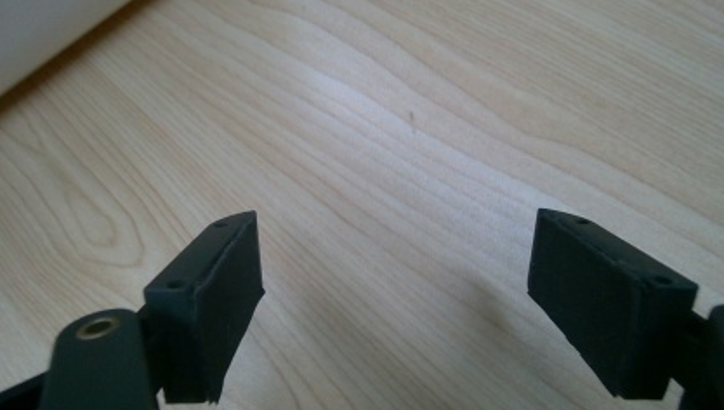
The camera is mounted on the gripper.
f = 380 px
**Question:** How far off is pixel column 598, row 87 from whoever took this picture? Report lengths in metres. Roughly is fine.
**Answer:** Roughly 0.15 m.

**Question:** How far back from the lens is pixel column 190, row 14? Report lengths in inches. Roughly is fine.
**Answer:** 7 in, roughly.

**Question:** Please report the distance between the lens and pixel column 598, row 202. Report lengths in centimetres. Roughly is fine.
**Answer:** It's about 13 cm away.

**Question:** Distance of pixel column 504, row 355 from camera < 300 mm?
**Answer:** Yes.

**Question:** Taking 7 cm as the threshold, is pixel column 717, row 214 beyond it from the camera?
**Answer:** Yes.

